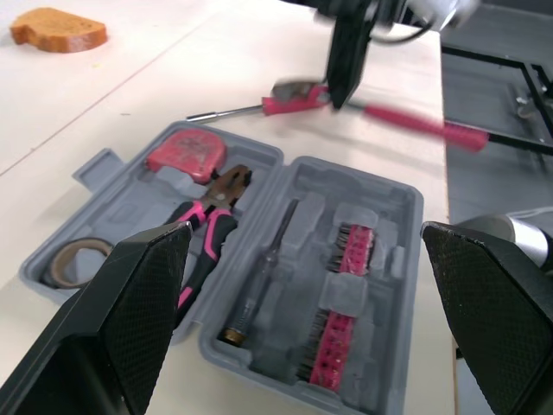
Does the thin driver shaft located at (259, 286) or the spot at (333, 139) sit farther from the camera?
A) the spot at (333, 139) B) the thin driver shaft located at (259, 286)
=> A
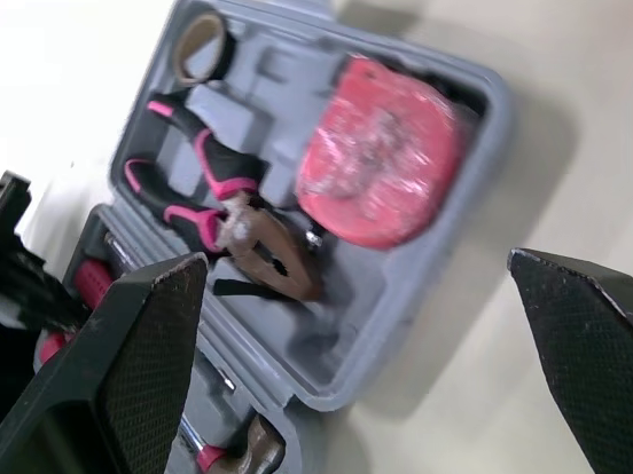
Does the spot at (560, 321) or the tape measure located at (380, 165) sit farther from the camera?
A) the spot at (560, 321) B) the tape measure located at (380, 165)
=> B
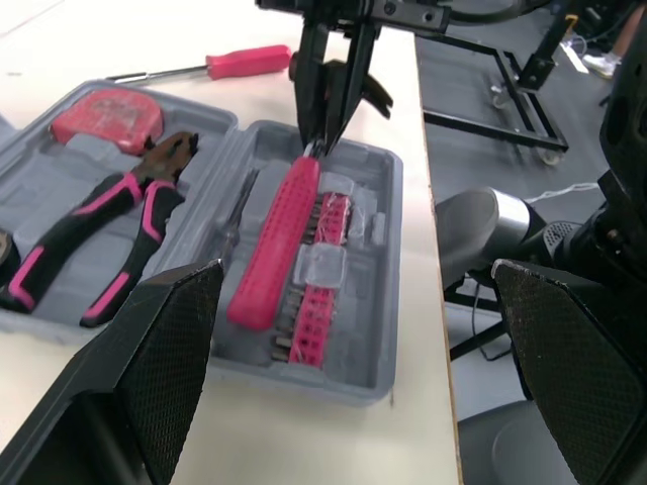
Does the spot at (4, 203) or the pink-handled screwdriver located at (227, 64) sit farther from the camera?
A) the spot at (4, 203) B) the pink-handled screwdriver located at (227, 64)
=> B
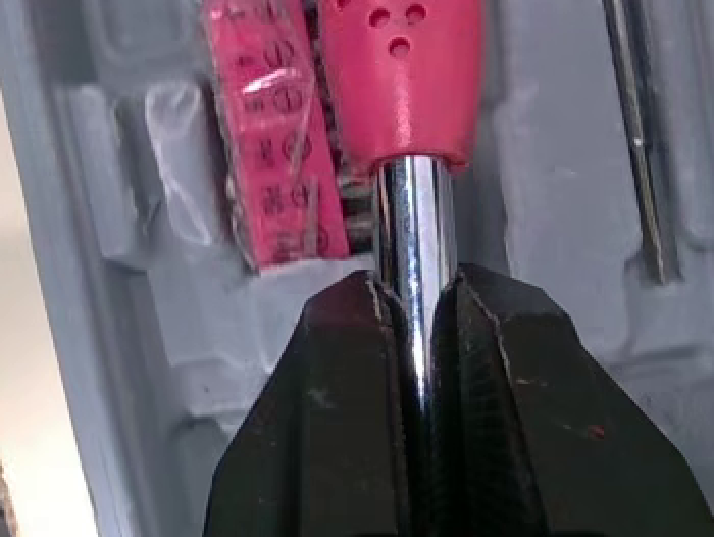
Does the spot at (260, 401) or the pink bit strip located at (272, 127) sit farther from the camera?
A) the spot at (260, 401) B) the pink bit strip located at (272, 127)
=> B
